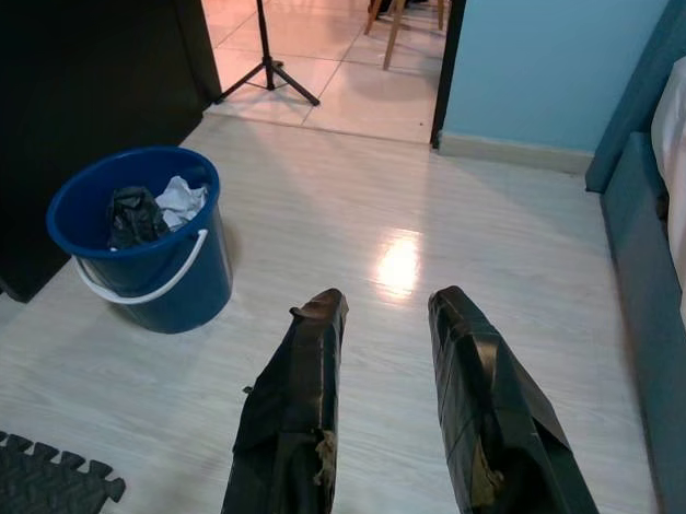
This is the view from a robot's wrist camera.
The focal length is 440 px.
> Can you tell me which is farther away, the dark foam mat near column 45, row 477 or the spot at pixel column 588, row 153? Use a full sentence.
From the camera's viewpoint, the farther of the dark foam mat near column 45, row 477 and the spot at pixel column 588, row 153 is the spot at pixel column 588, row 153.
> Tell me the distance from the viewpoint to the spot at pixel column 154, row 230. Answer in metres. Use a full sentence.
The spot at pixel column 154, row 230 lies at roughly 0.794m from the camera.
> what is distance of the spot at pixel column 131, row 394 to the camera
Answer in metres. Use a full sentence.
Seen from the camera, the spot at pixel column 131, row 394 lies at a depth of 0.808m.
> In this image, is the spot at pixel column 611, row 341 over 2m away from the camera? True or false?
false
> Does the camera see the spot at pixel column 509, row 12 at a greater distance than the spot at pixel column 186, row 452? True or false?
true
